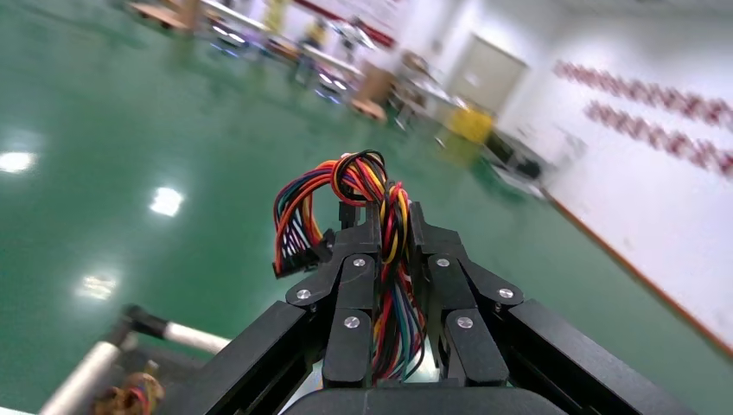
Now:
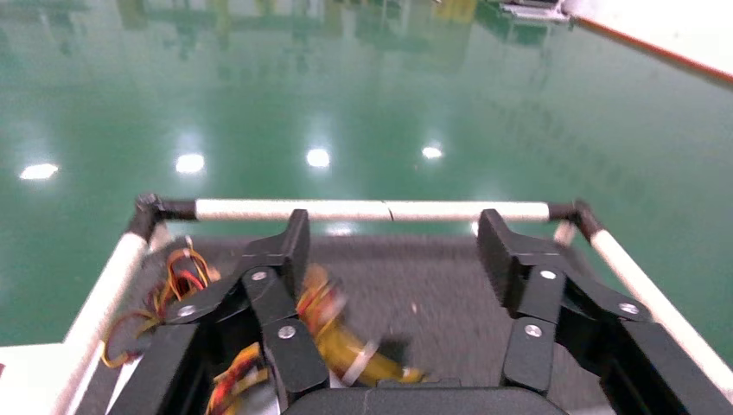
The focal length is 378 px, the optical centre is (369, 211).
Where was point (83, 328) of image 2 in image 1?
out of view
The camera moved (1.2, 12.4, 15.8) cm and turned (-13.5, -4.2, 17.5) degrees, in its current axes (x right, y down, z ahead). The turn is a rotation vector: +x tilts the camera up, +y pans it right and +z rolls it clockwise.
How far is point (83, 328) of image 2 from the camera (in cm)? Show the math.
Match in image 1: out of view, so can't triangulate
Estimated depth ≈ 37.8 cm
